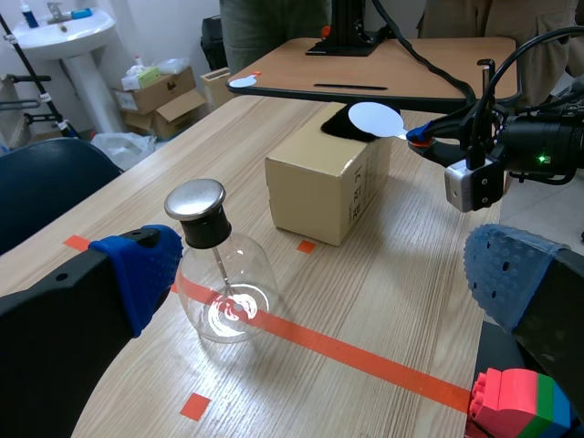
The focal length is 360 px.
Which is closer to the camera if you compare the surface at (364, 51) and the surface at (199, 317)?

the surface at (199, 317)

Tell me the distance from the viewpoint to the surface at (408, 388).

0.306 metres

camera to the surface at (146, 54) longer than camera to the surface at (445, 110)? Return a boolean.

true

